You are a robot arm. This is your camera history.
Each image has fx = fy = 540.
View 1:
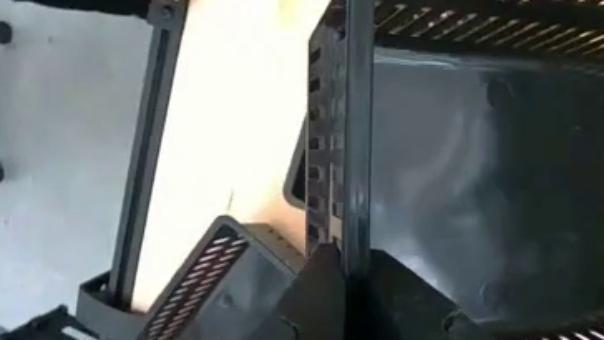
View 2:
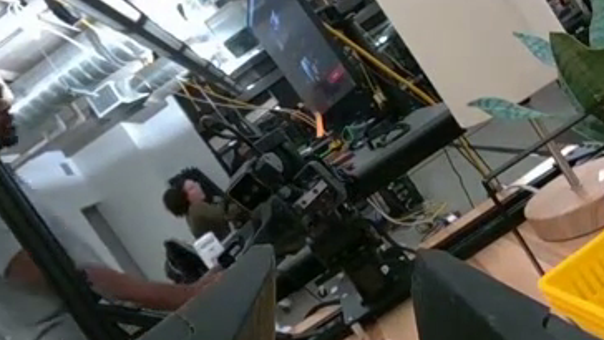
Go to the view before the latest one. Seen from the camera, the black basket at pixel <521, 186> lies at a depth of 19.8cm.
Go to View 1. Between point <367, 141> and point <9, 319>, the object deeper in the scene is point <9, 319>.
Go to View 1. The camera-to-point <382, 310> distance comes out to 7.8cm.
